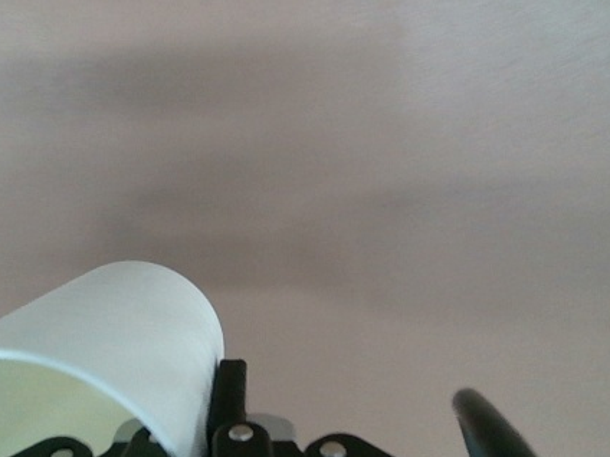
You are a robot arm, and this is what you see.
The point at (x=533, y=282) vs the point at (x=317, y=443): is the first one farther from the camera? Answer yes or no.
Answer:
Yes.
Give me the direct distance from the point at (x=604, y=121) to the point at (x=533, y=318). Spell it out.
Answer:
Four inches.
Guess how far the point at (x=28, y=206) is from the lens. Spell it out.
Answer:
Eleven inches.
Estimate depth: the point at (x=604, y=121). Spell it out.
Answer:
Ten inches.
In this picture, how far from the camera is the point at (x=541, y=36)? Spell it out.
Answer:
Ten inches.
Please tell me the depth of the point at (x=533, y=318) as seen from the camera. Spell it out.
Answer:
Eleven inches.
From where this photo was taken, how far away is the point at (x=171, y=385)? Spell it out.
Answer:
Five inches.
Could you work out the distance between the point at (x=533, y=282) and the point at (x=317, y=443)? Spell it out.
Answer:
Eight inches.
